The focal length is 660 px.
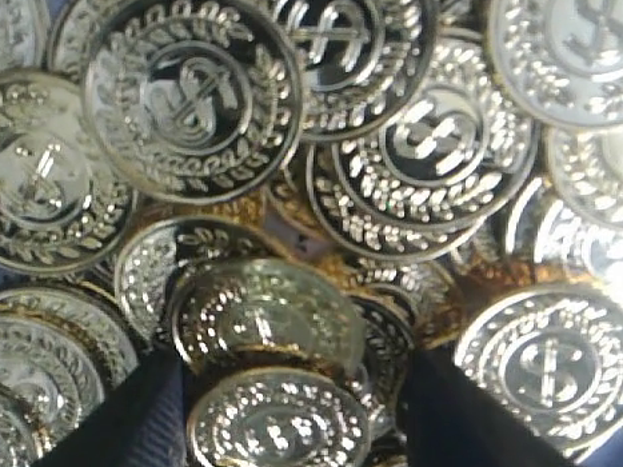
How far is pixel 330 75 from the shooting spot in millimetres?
95

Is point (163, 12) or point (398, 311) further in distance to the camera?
point (398, 311)

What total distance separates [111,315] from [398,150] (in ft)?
0.179

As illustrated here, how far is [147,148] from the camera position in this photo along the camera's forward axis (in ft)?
0.312

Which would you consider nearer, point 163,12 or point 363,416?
point 163,12

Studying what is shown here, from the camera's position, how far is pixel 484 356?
0.112m

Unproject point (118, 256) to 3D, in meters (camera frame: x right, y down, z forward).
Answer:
(-0.031, 0.004, 0.106)

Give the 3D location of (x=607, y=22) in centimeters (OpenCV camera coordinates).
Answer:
(4.1, -3.0, 9.4)

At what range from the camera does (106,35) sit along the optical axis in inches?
3.54

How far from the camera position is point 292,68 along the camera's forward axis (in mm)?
93

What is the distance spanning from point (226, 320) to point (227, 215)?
0.018 m

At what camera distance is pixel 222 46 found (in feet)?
0.299

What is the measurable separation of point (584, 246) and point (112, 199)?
7.6cm

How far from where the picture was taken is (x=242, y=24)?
0.297 feet

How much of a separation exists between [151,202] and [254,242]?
17mm

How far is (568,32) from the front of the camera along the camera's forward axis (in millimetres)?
94

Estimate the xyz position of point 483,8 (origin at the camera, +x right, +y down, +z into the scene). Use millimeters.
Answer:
(24, -32, 93)

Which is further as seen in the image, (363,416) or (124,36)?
(363,416)

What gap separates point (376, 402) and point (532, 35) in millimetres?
67

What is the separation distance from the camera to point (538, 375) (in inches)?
4.49

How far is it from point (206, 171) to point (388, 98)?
0.029 m
